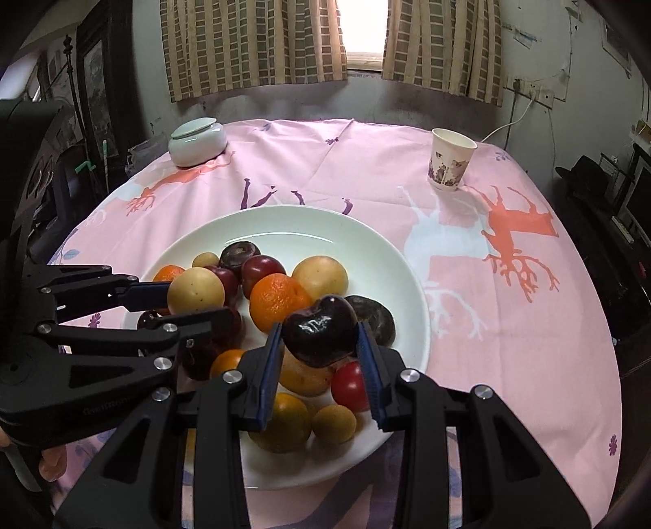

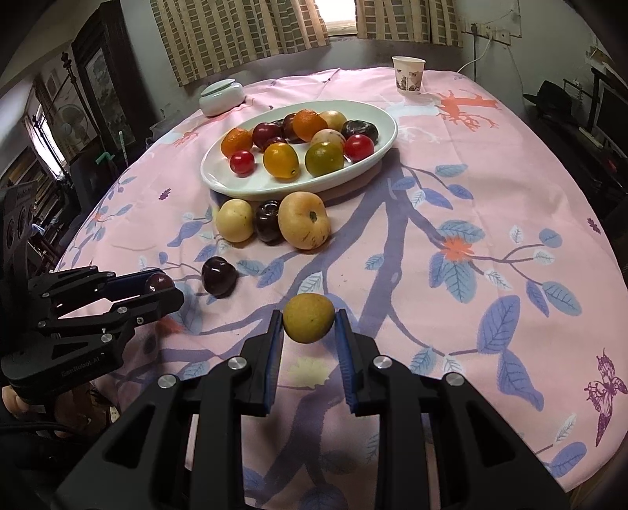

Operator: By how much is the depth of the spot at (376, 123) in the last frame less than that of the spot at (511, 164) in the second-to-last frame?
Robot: 11.8cm
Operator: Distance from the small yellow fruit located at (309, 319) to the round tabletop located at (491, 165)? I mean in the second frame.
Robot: 26.8cm
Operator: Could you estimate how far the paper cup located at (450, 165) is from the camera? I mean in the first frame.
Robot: 30.6cm
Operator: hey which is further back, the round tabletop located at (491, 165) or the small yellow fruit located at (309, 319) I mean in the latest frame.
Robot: The round tabletop
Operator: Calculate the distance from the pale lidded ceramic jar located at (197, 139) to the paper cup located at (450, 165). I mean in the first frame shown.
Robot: 47.3cm
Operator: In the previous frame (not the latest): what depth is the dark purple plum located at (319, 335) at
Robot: 10.8cm
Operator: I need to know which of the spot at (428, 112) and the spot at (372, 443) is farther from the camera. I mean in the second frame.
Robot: The spot at (428, 112)
